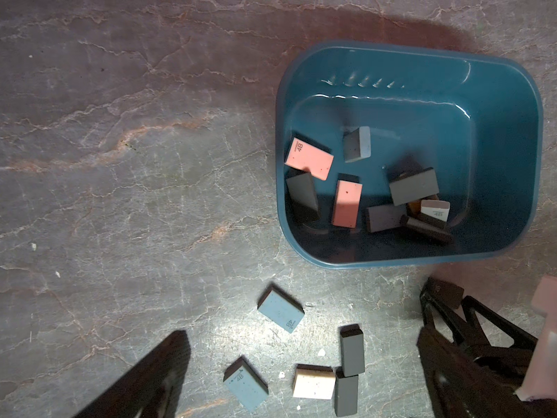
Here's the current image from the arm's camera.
fingers to the white eraser at (313, 382) forward along the gripper's pointing direction: 8.5 centimetres
fingertip plane to the blue-grey eraser at (279, 307): 11.0 centimetres
in-hand camera vertical offset from the gripper's centerline to the grey-blue eraser at (358, 140): up: 4.4 centimetres
